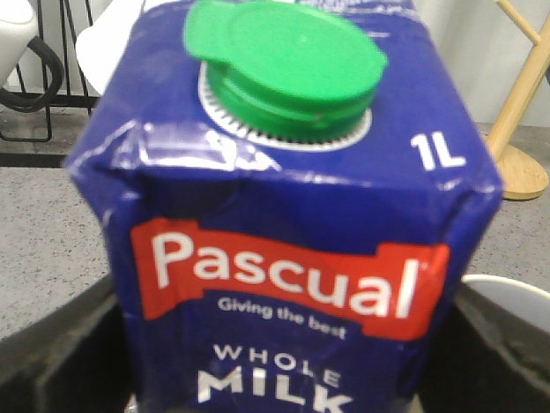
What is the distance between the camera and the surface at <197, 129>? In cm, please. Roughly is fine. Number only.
6
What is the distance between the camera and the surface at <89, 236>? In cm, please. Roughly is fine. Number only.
32
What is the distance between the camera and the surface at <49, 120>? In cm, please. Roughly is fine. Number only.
44
